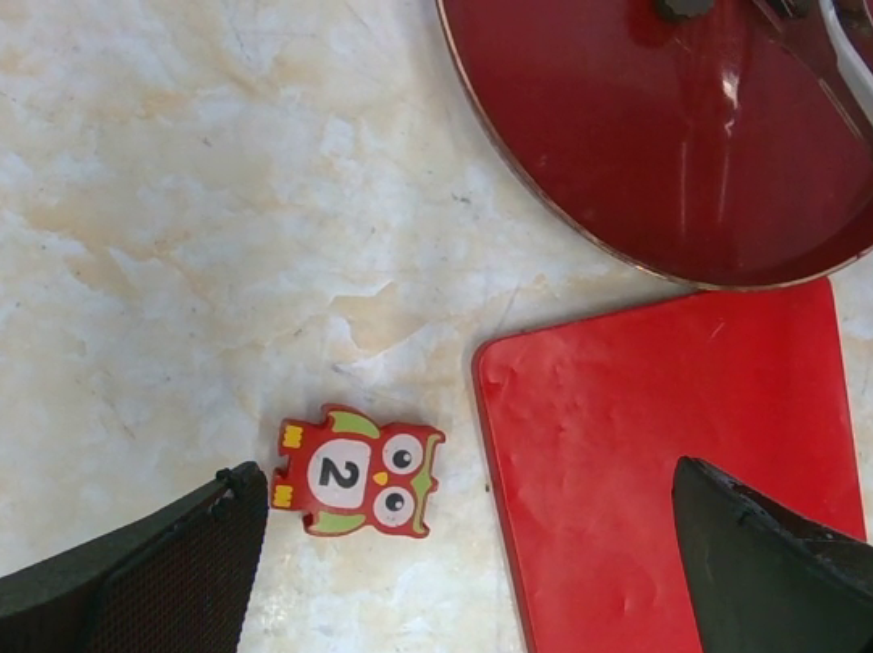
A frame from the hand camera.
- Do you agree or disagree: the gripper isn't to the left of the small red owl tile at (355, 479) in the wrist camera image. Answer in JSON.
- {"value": "agree"}
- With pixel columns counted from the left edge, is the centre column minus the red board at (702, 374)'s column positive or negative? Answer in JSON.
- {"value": "negative"}
